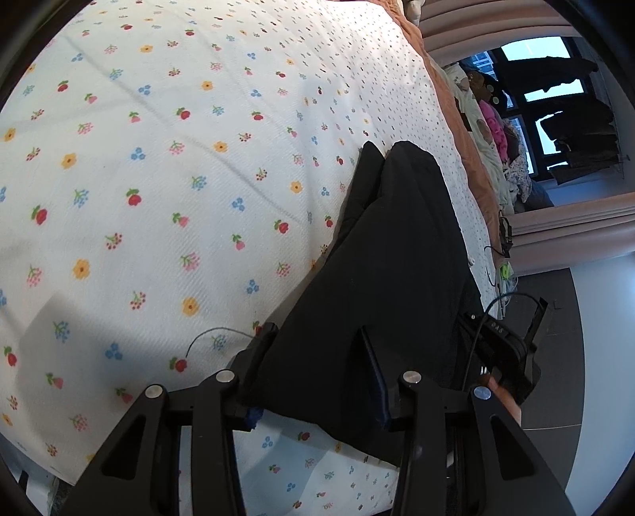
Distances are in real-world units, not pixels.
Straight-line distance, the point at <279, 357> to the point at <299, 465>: 7.9 cm.
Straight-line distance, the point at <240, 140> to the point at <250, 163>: 1.5 cm.
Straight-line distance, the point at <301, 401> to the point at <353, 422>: 4.7 cm.
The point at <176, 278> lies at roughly 8.6 cm from the camera.
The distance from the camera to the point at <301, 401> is 9.4 cm.
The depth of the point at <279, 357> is 9.2 cm.
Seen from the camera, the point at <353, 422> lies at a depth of 11.8 cm.
